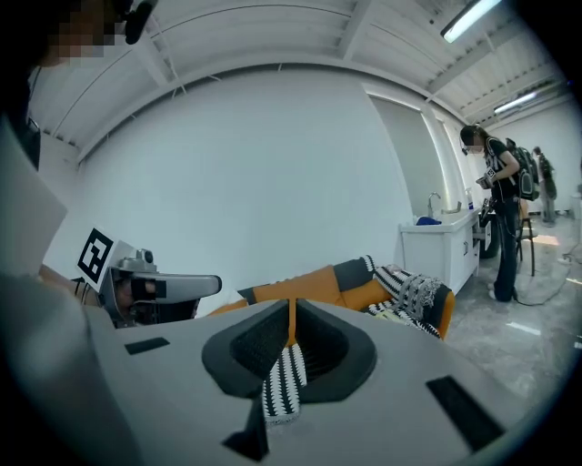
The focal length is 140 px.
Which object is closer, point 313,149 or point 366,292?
point 366,292

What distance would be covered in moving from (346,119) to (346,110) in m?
0.146

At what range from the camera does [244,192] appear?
96.3cm

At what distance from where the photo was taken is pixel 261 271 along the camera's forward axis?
3.120 ft

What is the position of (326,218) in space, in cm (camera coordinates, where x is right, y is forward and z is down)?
(26.2, 102.4, -11.2)

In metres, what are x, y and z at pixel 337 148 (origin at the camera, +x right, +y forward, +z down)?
(0.394, 1.057, -0.736)

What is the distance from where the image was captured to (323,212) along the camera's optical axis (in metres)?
1.022

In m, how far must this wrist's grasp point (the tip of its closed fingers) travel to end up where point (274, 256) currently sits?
0.876

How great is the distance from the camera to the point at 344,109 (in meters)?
1.087

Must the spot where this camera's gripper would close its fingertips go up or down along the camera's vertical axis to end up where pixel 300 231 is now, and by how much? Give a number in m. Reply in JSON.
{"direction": "up", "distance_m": 0.068}

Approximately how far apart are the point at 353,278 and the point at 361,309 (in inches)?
9.16

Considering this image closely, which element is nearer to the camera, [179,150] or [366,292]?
[366,292]

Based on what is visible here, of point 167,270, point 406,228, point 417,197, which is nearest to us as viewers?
point 167,270

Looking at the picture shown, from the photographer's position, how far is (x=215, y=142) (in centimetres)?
94.5

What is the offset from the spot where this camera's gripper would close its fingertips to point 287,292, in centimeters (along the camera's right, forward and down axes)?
(-1.9, 65.7, 28.8)

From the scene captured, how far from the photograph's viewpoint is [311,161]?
1.027 m

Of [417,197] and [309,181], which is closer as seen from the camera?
[309,181]

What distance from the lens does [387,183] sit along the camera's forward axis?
1.106 m

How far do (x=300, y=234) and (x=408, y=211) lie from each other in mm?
1125

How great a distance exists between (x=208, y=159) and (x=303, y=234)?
3.170 ft

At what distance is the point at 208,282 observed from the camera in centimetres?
14.4

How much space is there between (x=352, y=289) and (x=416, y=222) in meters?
0.826

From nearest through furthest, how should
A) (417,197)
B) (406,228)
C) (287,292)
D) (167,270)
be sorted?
(287,292) < (167,270) < (406,228) < (417,197)

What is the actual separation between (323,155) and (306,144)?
170 millimetres

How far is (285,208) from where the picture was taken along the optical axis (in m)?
0.991

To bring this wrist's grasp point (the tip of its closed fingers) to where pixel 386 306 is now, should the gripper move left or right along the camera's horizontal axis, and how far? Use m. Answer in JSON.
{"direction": "right", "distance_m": 0.594}

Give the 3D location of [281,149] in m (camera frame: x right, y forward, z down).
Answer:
(-0.087, 1.003, -0.671)
